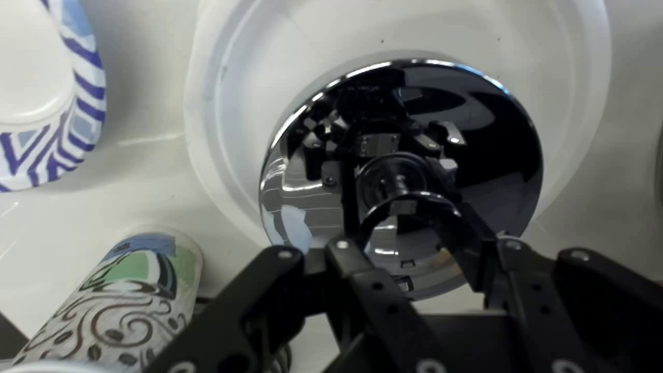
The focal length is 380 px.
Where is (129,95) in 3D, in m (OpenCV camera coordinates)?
(-0.115, -0.052, 0.215)

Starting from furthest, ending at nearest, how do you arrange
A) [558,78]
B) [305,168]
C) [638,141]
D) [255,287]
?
[638,141] → [558,78] → [305,168] → [255,287]

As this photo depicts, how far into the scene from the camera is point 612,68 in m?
0.209

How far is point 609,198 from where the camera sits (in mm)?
258

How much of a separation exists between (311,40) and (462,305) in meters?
0.246

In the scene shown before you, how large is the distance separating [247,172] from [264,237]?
4.8 cm

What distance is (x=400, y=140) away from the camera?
0.557 feet

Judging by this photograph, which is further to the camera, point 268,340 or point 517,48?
point 517,48

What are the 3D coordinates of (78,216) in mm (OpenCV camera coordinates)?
(-177, 20, 263)

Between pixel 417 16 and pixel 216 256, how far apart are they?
0.702 ft

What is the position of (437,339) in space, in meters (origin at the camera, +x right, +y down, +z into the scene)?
(0.021, 0.030, 0.076)

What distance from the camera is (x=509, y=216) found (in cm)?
19.1

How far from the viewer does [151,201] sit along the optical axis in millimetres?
257

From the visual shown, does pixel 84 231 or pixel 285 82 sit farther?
pixel 84 231

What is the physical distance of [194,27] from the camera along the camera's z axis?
0.195 m

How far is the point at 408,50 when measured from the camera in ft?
0.662

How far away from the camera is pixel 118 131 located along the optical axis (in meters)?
0.227

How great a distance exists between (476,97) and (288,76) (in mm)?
100

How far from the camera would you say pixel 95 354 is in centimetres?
17.7

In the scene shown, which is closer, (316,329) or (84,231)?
(84,231)

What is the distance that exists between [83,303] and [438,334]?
0.197m

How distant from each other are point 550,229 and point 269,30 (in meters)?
0.234

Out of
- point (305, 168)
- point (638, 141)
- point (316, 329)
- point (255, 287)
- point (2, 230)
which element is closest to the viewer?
point (255, 287)
